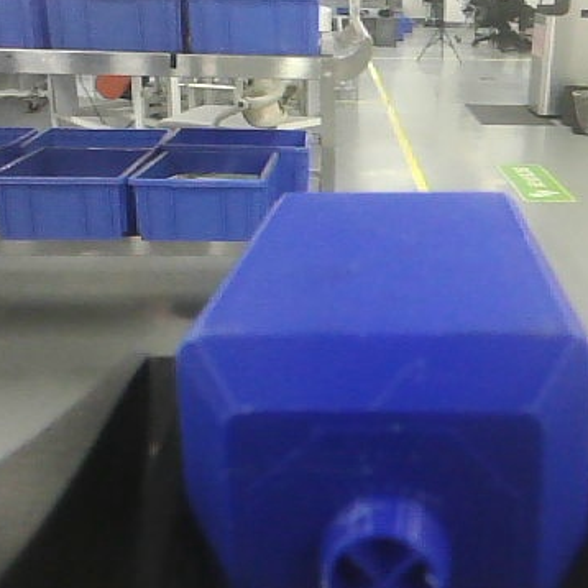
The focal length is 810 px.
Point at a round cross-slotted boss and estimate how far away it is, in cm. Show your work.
Pixel: (386, 567)
Opposite edges: (322, 569), (449, 569)
Apparent span = 449 - 322 = 127 px
True span: about 1.2 cm
Distance = focal length * true span / apparent span = 810 * 1.2 / 127 = 7.7 cm
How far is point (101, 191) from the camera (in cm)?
202.5
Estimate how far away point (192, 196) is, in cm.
203.7
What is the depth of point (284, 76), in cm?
201.4
